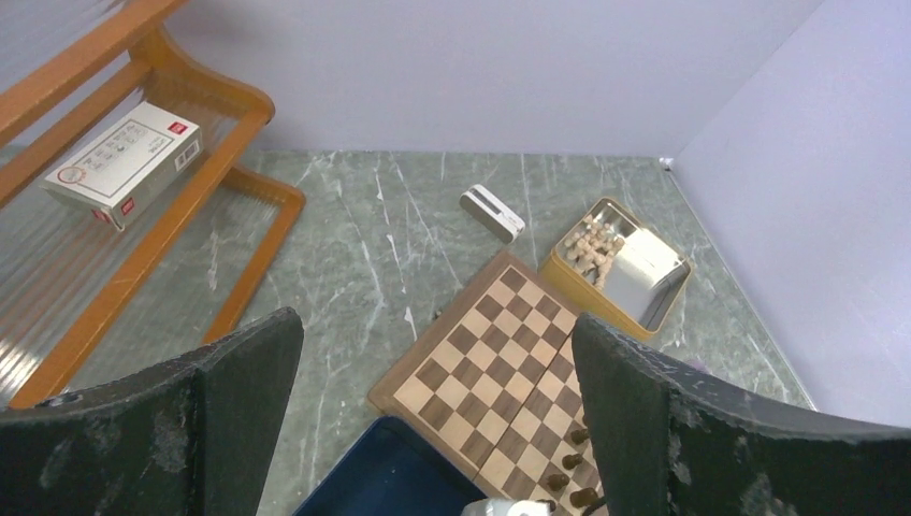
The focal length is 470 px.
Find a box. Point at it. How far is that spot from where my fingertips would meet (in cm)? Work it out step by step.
Where the fingertips would meet: at (435, 315), depth: about 14.9 cm
Box: at (109, 182), depth: about 36.3 cm
Forward = object depth - fingertip depth = 36.3 - 14.9 = 21.4 cm
Right of the fingertips: about -26.8 cm
Down from the fingertips: about -8.0 cm
Straight-line distance = sqrt(forward^2 + right^2 + down^2) = sqrt(21.4^2 + (-26.8)^2 + (-8.0)^2) = 35.2 cm
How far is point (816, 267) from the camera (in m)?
0.75
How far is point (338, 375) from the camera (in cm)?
52.6
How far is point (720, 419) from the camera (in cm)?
6.6
